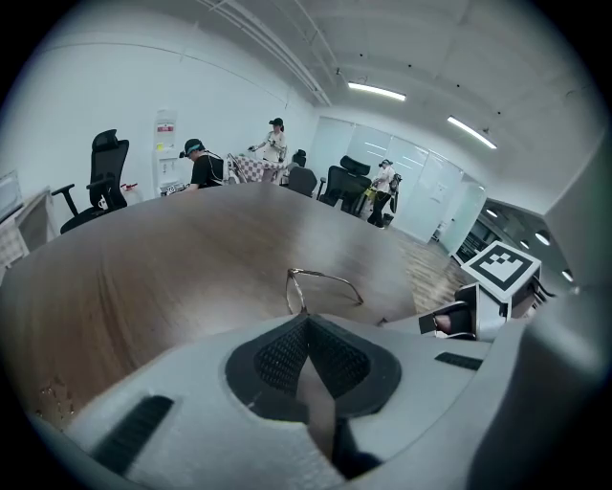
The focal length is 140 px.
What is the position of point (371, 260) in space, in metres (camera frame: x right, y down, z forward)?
(0.185, 0.054, 0.375)

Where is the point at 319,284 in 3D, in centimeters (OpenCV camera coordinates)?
(2.8, 7.9, 25.5)

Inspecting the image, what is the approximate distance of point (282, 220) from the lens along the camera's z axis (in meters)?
0.429

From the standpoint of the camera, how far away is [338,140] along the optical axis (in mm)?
3404

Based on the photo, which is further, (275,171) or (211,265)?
(275,171)

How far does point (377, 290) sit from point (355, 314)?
0.095 meters

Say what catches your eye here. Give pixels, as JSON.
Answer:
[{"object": "glasses", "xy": [295, 295]}]

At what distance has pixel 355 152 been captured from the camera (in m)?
3.359

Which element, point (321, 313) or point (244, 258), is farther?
point (244, 258)

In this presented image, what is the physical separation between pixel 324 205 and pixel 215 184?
115.3 cm

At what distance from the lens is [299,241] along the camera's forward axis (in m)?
0.357

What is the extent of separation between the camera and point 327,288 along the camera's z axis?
0.252 metres

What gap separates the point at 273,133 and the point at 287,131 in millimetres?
1048

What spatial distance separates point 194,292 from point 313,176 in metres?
2.000

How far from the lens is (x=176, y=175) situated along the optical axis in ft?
4.368

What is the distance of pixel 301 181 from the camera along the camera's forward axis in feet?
6.467

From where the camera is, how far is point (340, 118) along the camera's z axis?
312.5 centimetres

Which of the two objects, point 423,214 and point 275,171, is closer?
point 275,171
